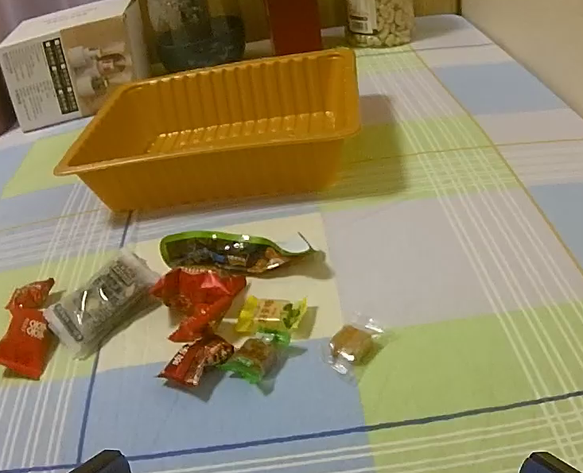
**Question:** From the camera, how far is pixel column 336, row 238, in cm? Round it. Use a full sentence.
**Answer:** Relative to the camera, pixel column 336, row 238 sits at a depth of 46 centimeters.

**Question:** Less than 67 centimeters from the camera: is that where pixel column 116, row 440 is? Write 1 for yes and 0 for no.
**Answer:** 1

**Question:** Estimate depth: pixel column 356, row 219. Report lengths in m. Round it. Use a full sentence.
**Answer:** The camera sees pixel column 356, row 219 at a depth of 0.47 meters.

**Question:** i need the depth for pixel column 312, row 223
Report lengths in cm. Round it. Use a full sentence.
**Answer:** In this image, the depth of pixel column 312, row 223 is roughly 48 centimeters.

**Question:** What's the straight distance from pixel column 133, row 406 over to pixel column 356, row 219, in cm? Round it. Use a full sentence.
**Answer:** distance from pixel column 133, row 406 to pixel column 356, row 219 is roughly 23 centimeters

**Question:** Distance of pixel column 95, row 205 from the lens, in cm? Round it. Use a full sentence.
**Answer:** The estimated depth of pixel column 95, row 205 from the camera is 57 centimeters.

